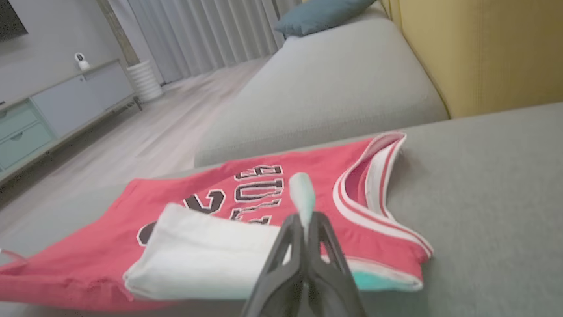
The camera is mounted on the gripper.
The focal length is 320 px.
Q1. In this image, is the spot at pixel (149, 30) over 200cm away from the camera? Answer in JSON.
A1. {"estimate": true}

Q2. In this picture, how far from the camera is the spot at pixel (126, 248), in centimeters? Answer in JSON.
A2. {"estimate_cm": 33.6}

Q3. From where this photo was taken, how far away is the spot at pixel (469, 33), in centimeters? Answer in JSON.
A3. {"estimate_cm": 49.7}

